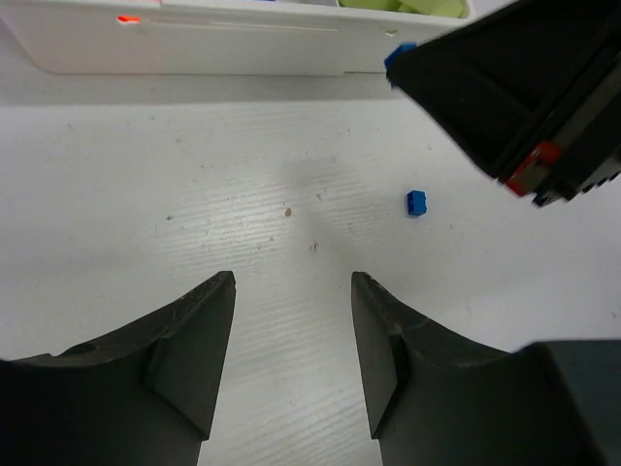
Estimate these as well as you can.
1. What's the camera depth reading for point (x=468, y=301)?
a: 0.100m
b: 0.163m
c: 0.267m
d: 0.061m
c
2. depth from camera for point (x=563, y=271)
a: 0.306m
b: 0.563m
a
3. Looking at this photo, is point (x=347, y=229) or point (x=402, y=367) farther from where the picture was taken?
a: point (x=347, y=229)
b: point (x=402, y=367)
a
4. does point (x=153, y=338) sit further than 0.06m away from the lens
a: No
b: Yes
b
